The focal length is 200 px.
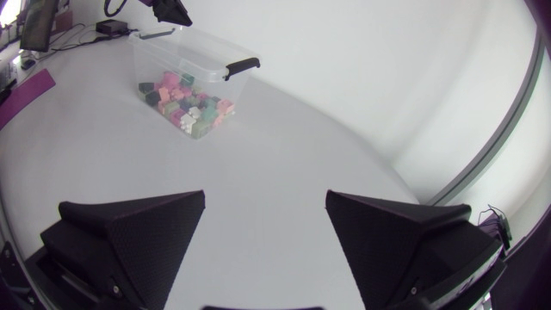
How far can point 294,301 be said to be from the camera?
0.777ft

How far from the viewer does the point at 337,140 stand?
0.618 m

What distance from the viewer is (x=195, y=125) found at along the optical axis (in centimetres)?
38.6

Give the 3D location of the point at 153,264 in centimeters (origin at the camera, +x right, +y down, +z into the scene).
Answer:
(-4.6, 4.8, 5.8)

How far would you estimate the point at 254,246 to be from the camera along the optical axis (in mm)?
292

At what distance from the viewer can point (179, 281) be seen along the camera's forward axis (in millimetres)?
208

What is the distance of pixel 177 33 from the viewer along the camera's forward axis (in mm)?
434

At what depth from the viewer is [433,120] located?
562 mm

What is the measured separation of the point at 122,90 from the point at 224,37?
447 millimetres

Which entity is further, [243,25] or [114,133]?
[243,25]

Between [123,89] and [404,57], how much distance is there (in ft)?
2.917

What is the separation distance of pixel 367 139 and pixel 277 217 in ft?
1.838

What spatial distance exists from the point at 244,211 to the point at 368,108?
583 millimetres

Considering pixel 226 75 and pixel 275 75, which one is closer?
pixel 226 75

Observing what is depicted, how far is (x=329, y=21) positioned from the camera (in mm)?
536

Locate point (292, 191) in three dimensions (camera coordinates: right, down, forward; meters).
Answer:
(0.052, 0.098, 0.404)

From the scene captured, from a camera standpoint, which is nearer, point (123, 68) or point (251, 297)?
point (251, 297)
